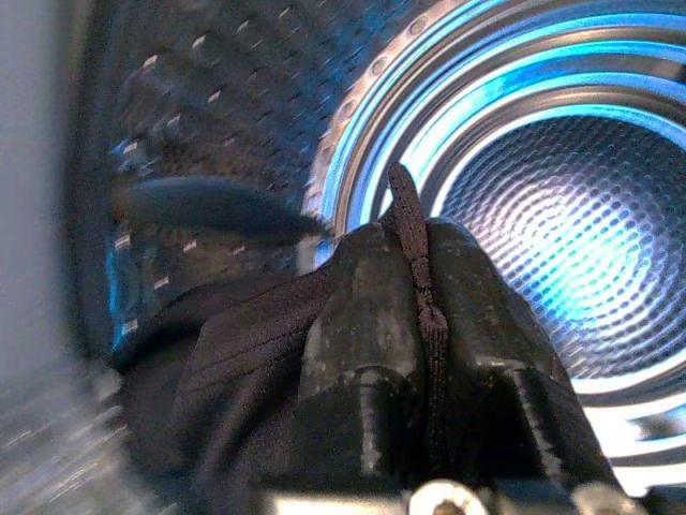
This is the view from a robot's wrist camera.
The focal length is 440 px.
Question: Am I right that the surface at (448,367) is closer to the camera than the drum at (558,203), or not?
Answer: yep

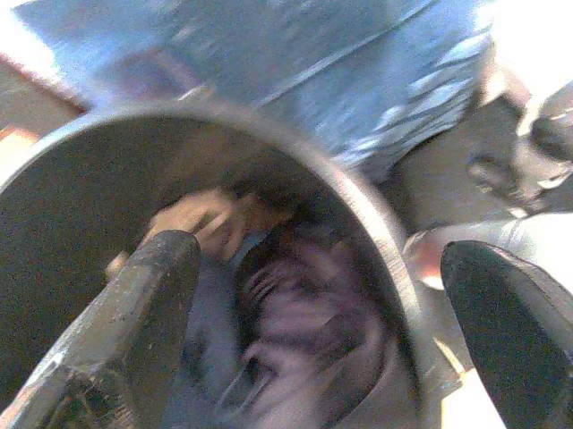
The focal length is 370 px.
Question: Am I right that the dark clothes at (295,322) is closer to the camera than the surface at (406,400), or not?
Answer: nope

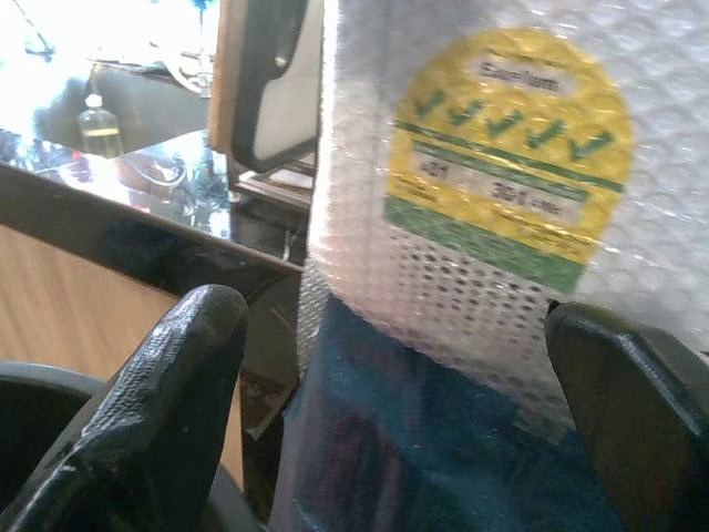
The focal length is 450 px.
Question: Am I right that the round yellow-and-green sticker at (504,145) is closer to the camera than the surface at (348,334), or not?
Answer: yep

